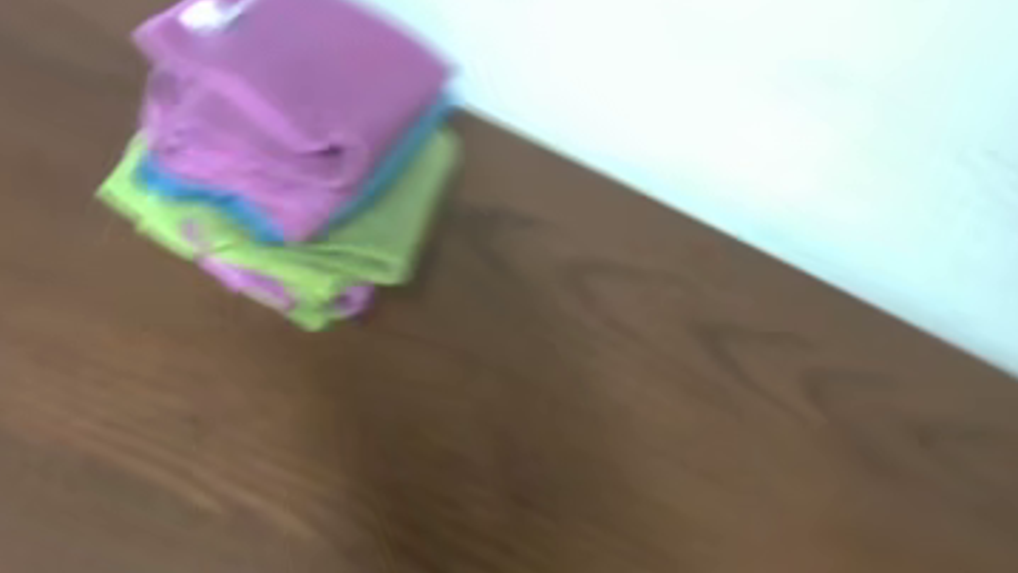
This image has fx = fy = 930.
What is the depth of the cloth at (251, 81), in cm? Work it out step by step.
Real span: about 13.6 cm
Edges: (149, 20), (381, 158)
Span in the image = sqrt((381 - 149)^2 + (158 - 20)^2) = 270 px
Depth = focal length * real span / span in the image = 930 * 13.6 / 270 = 46.8 cm
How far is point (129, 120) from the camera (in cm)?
58.6
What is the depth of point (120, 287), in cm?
53.7
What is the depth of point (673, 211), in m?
0.74
